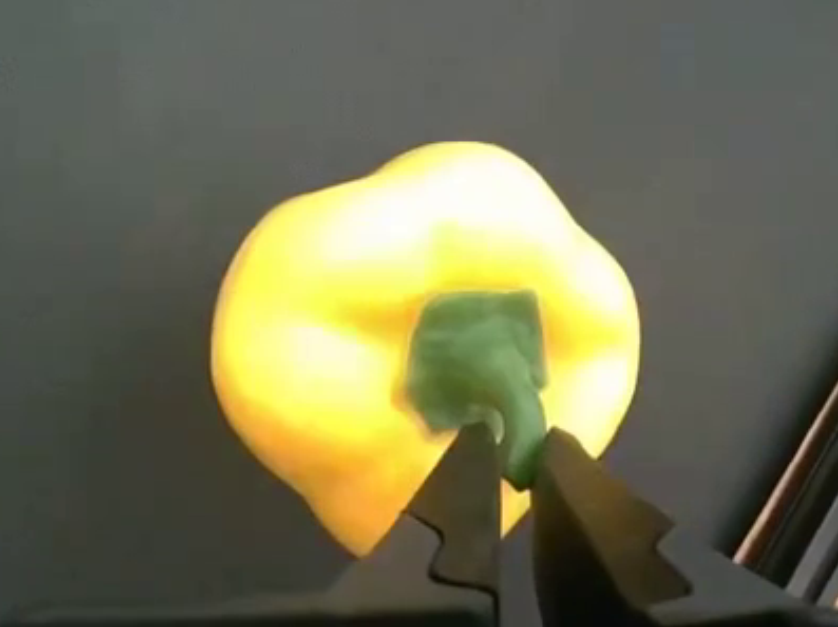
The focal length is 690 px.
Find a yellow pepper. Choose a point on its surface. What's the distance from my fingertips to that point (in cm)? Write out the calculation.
Where the fingertips would meet: at (528, 457), depth ≈ 10.9 cm
Yellow pepper: at (427, 305), depth ≈ 11.3 cm
Ahead = object depth − fingertip depth = 11.3 − 10.9 = 0.4 cm
Right of the fingertips ≈ -1.6 cm
Down from the fingertips ≈ -2.4 cm
Straight-line distance = √(ahead² + right² + down²) = √(0.4² + (-1.6)² + (-2.4)²) = 2.9 cm
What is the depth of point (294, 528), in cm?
18.1
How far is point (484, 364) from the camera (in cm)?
11.0
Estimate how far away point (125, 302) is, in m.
0.17
